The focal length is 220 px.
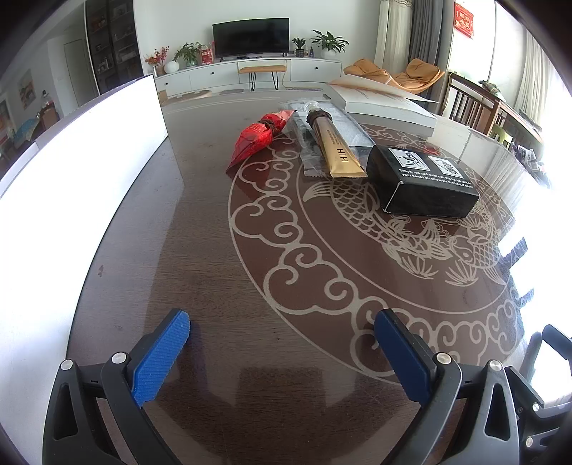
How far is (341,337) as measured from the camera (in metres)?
0.11

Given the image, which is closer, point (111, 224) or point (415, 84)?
point (111, 224)

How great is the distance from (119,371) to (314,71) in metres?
2.88

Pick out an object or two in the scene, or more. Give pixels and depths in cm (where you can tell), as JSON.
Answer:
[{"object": "clear packet", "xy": [311, 157]}, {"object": "gold tube", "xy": [336, 150], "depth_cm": 18.4}, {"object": "red foil packet", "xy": [259, 138], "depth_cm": 18.4}, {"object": "TV cabinet", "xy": [219, 75], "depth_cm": 192.6}, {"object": "black box", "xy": [422, 181], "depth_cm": 13.8}, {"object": "round brown table", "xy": [222, 293], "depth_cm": 12.5}]

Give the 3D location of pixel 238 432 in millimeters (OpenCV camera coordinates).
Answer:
(-21, 92, 79)

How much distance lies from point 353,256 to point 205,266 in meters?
0.10

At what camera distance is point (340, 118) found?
252mm

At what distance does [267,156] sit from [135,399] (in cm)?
22.0

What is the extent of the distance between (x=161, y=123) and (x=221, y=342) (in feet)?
1.01

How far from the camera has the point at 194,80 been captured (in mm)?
1935

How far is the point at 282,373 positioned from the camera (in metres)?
0.10

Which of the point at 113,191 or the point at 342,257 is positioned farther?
the point at 113,191

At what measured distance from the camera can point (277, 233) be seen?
5.95 inches

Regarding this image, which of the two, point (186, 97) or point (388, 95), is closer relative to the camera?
point (388, 95)

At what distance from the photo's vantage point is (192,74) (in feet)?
6.11

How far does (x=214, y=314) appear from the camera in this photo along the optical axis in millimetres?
117

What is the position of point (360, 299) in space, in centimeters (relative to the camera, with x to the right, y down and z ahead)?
(4.7, 3.1, 12.2)

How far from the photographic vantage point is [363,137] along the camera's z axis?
0.22m
